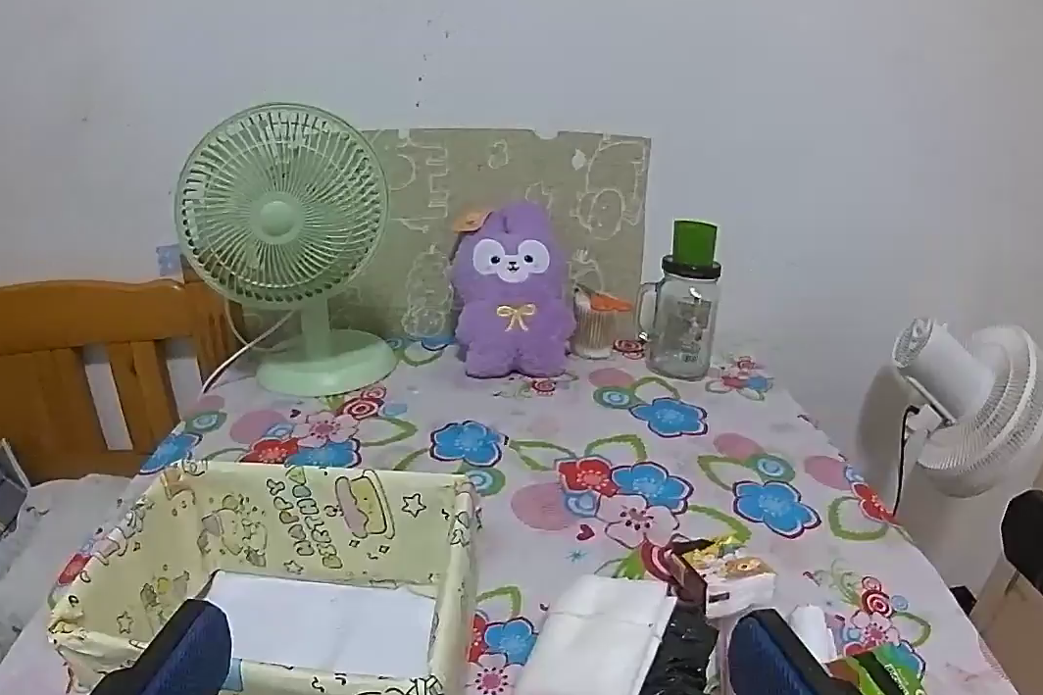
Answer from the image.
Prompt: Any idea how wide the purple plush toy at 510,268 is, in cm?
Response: 13.4 centimetres

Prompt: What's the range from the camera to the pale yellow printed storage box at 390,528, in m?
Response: 0.356 metres

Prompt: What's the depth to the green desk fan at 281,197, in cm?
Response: 51.6 centimetres

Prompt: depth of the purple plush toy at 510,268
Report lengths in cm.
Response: 68.6 centimetres

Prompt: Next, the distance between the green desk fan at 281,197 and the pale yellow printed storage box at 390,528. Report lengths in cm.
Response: 34.7 centimetres

